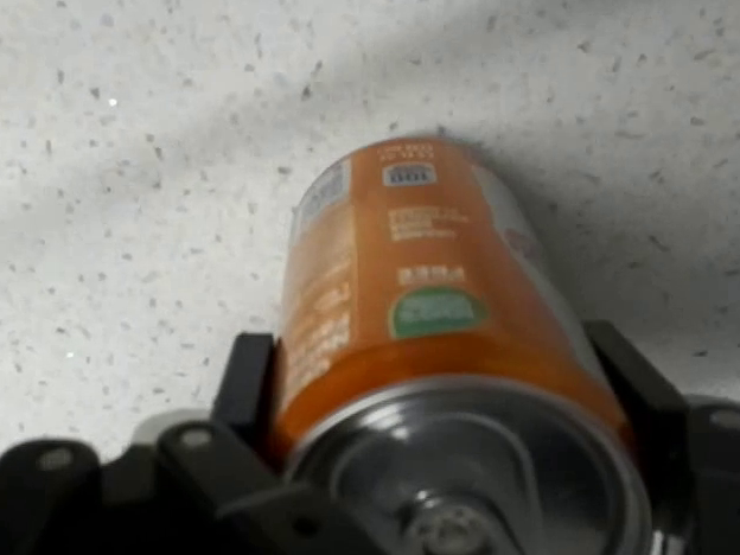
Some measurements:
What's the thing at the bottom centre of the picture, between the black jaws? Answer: It's an orange drink can lying on its side.
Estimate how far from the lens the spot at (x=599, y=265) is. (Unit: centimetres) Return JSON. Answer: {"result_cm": 22.6}
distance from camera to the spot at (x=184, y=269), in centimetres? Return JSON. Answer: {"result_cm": 22.6}
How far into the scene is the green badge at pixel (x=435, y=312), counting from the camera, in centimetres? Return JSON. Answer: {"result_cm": 13.7}
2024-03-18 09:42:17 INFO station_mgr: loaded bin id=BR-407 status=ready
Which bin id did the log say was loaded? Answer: The bin id is BR-407.
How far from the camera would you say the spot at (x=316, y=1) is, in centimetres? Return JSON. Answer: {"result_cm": 19.6}
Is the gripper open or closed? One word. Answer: Open
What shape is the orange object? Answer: a cylinder
